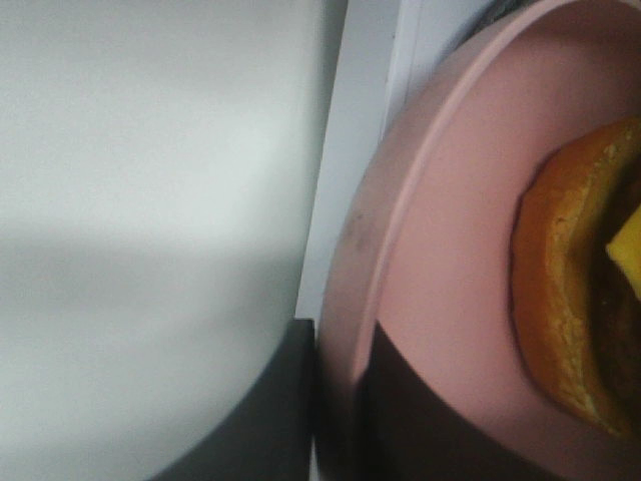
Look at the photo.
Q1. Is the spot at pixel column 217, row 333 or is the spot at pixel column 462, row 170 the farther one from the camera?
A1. The spot at pixel column 217, row 333

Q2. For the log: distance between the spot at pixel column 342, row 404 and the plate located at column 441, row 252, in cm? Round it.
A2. 7 cm

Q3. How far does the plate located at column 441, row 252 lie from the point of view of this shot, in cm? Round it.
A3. 15 cm

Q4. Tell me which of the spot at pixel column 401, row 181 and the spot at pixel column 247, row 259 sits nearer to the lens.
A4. The spot at pixel column 401, row 181

